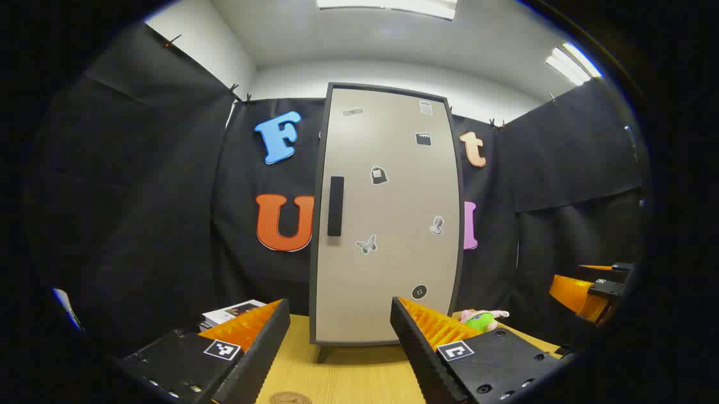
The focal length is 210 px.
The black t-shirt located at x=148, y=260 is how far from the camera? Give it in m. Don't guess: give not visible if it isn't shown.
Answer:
not visible
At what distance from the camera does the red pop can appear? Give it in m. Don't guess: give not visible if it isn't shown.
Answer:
not visible
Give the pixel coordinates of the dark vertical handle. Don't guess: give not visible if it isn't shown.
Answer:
x=336, y=206
